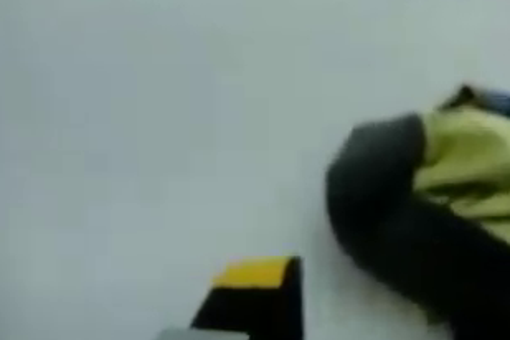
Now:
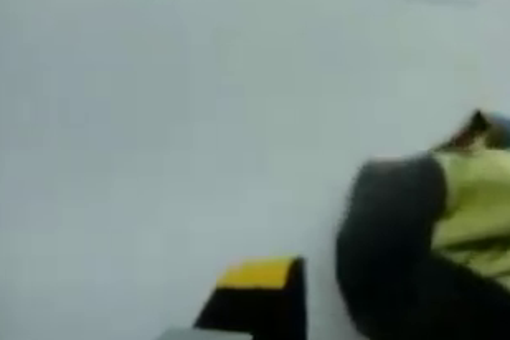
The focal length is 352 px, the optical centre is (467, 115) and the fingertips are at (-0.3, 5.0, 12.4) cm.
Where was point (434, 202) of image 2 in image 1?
[415, 150]
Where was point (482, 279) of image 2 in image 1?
[460, 221]
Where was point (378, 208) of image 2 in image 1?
[366, 151]
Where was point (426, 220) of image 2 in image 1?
[408, 166]
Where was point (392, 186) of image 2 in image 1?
[378, 138]
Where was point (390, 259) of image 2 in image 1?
[375, 200]
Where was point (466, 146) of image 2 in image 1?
[449, 109]
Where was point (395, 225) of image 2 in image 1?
[380, 169]
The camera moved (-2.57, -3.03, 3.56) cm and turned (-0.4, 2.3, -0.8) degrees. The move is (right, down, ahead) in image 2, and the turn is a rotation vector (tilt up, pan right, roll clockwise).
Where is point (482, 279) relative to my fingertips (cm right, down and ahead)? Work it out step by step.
In image 1: (460, 221)
Lens distortion: too large to triangulate
Depth ≈ 19.2 cm
Right of the camera ≈ 0.9 cm
Down from the camera ≈ 9.7 cm
From the fingertips = (right, down, depth) - fingertips = (0.9, 9.7, 19.2) - (-0.3, 5.0, 12.4) = (1.2, 4.7, 6.8) cm
Would the fingertips close on that exact spot? no
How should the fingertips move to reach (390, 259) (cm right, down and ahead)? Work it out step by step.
In image 1: (375, 200)
Lens distortion: too large to triangulate
Depth ≈ 16.6 cm
Right of the camera ≈ -3.9 cm
Down from the camera ≈ 7.4 cm
From the fingertips = (right, down, depth) - fingertips = (-3.9, 7.4, 16.6) - (-0.3, 5.0, 12.4) = (-3.6, 2.4, 4.2) cm
Would the fingertips close on that exact spot? no
